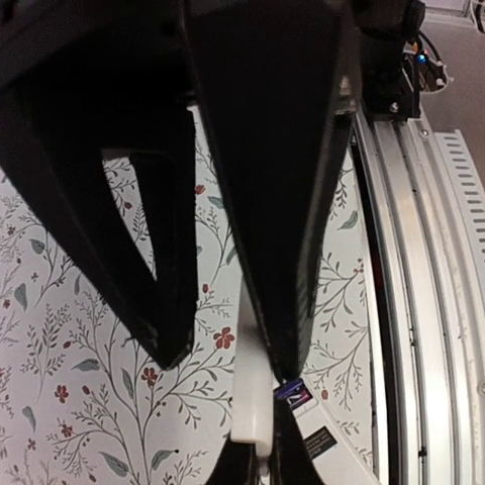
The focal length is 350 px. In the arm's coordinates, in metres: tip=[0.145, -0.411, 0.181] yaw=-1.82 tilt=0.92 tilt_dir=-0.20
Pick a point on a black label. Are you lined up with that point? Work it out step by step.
Black label: pixel (320, 442)
Spot straight below the gripper: (280, 404)
Offset right in the picture ≈ 0.030 m
Offset up in the picture ≈ -0.029 m
Picture right, in the arm's axes = (cos(yaw), sin(yaw)) = (cos(-1.82), sin(-1.82)) = (-0.247, -0.969)
Picture up, in the arm's axes = (-sin(yaw), cos(yaw)) = (0.969, -0.247)
Move = offset right × picture right + offset up × picture up = 0.030 × (-0.247, -0.969) + (-0.029) × (0.969, -0.247) = (-0.036, -0.022) m
Goal = tip + move = (0.145, -0.411) + (-0.036, -0.022) = (0.109, -0.433) m
Length of the move = √((-0.036)² + (-0.022)²) = 0.042 m
Lined up (within 0.02 m)? 0.042 ≥ 0.02, so no
